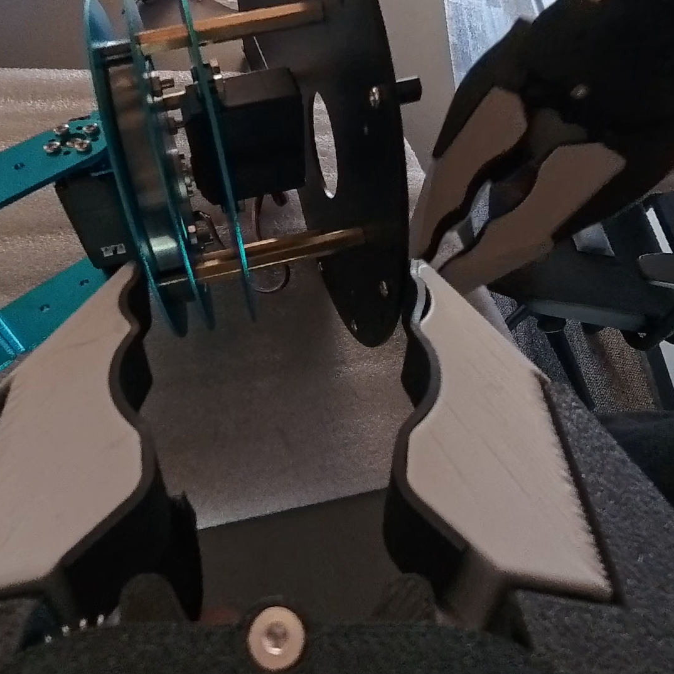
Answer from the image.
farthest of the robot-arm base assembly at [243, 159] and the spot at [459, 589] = the robot-arm base assembly at [243, 159]
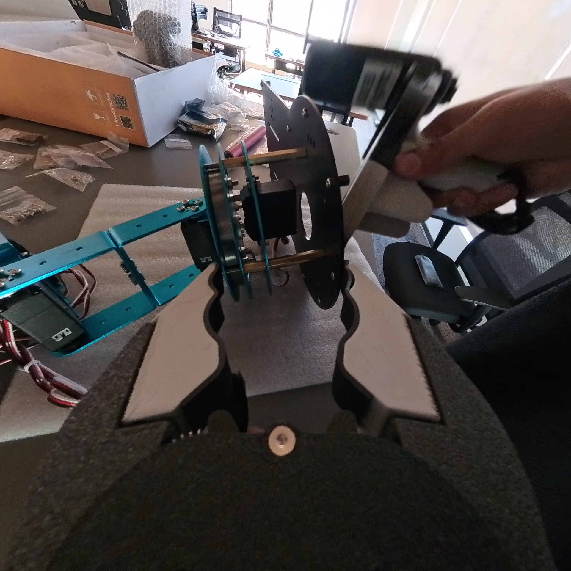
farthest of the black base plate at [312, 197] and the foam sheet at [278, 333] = the foam sheet
